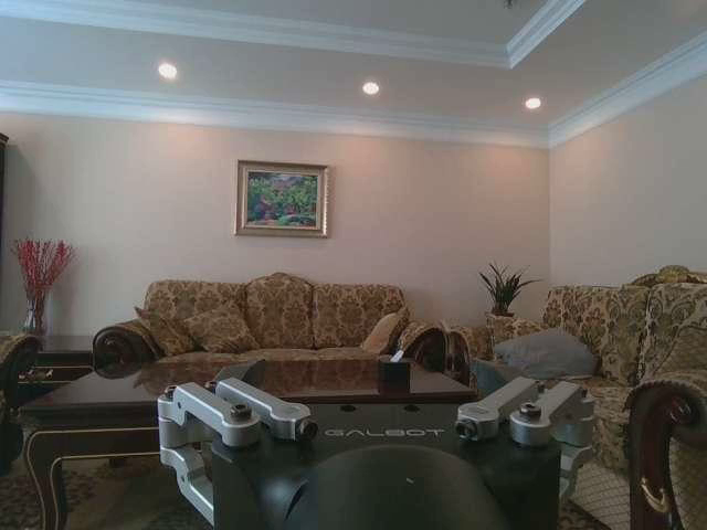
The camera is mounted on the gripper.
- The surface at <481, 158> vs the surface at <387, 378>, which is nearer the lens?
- the surface at <387, 378>
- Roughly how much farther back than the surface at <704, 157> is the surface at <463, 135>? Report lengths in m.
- 1.35 m
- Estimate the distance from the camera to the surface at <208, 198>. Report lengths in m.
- 3.63 m
